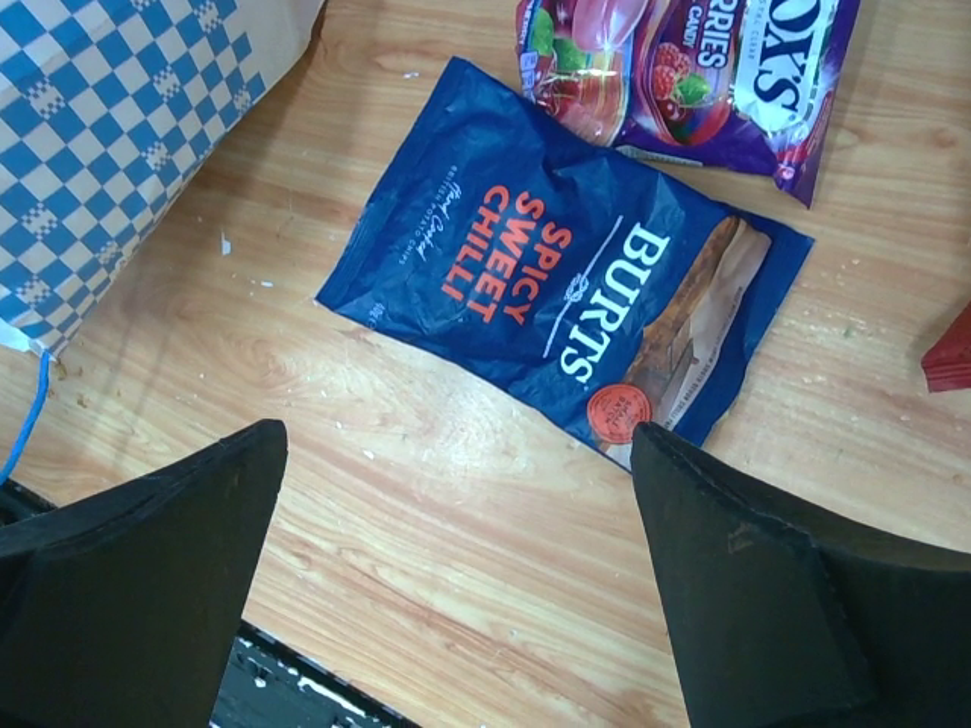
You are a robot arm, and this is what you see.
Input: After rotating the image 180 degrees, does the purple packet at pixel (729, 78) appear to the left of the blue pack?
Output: yes
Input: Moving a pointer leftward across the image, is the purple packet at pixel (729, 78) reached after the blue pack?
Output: no
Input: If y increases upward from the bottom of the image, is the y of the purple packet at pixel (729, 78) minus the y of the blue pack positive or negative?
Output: positive
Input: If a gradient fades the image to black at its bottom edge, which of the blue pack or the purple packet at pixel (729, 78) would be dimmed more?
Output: the blue pack
